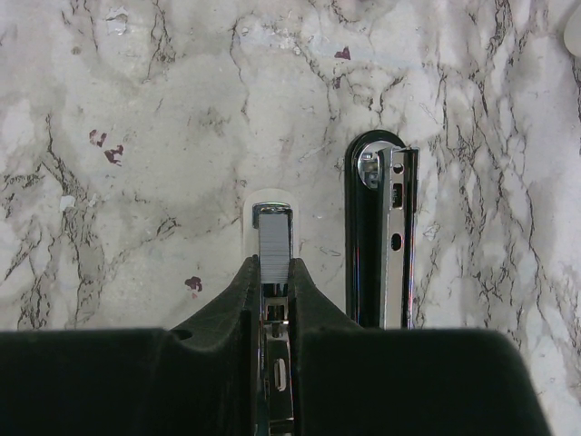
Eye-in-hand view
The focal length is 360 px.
Is the surface at x=449, y=193 nearer to the camera than the surface at x=85, y=225, or the other way round? Answer in a sentence.
Answer: The surface at x=85, y=225 is in front.
Find the depth of the surface at x=356, y=147. Roughly is fine. Tell me briefly.
Answer: Estimated at 197 mm.
Which has more distance from the camera: the narrow silvery strip at x=272, y=238 or the surface at x=316, y=90? Tell me briefly.
Answer: Probably the surface at x=316, y=90.
Estimate the camera's range to the stapler at x=381, y=245. Roughly is fine. Tell me briefly.
Answer: 183 mm from the camera.
From the camera, how far is the surface at x=80, y=60? Roughly is fine. Tell me briefly.
Answer: Around 178 mm.
For this image, determine the depth of the surface at x=314, y=254. Roughly is fine. Tell me briefly.
Answer: About 203 mm from the camera.
How far is the surface at x=48, y=292 from me, looking through this camera? Roughly is fine. Tell me briefly.
Answer: Maybe 180 mm.
What's the straight distance from the stapler at x=381, y=245 over to the narrow silvery strip at x=272, y=238? Roughly is fine. Tell me briefly.
Answer: About 61 mm, straight-line.
